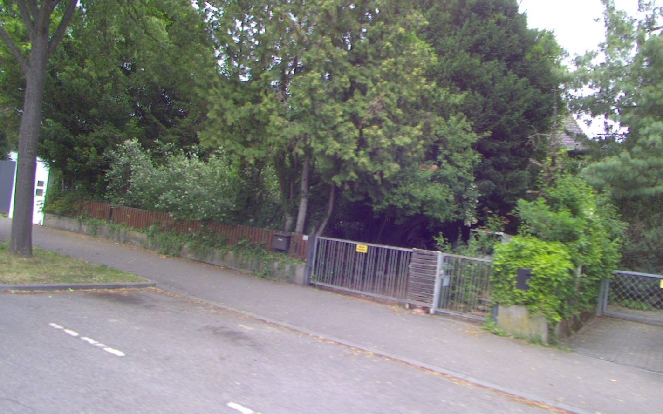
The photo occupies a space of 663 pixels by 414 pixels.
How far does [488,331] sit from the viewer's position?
24.5 ft

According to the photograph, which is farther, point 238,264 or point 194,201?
point 194,201

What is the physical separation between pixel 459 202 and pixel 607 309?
466cm

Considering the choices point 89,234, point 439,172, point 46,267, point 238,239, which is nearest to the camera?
point 46,267

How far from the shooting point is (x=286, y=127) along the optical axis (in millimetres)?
9011

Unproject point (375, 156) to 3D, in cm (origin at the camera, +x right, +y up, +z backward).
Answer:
(96, 102, -974)

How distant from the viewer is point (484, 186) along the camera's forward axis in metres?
14.3

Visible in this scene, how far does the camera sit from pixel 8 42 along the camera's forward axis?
28.2 feet

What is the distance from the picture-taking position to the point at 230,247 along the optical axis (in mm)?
11693

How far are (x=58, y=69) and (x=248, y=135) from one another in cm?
874

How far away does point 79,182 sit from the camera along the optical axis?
15.8 m

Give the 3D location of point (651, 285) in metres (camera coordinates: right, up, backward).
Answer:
(9.46, -2.22, -12.63)

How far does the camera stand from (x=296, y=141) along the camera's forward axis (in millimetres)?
8998

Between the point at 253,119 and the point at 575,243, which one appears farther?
the point at 253,119

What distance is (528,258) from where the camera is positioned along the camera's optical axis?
24.6 ft

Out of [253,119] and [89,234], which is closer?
[253,119]

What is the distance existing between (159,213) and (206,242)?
235cm

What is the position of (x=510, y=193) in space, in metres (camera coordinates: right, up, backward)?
(6.11, 0.44, -15.19)

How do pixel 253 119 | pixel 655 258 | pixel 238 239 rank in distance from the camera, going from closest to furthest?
pixel 253 119 → pixel 238 239 → pixel 655 258

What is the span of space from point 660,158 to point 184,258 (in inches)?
533

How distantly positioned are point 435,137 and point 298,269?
4.31 metres

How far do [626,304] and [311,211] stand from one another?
32.9 ft

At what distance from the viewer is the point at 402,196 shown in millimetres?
9741
